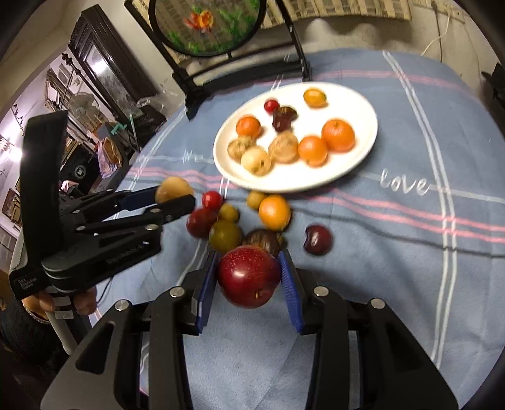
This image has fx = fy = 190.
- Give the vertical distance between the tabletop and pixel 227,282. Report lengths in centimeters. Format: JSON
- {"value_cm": 10.1}
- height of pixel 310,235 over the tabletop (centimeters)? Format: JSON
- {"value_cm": 1.6}
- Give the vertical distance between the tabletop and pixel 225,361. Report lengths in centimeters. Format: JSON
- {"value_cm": 0.0}
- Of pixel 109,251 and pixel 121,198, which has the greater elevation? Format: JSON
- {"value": "pixel 109,251"}
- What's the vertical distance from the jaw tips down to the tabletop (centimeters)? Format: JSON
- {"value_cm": 7.7}
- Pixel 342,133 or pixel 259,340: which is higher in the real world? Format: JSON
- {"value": "pixel 342,133"}
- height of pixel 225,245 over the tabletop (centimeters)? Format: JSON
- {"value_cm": 1.9}
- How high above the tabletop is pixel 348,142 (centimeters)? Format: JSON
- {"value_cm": 2.2}
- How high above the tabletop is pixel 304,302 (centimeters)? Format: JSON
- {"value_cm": 10.9}
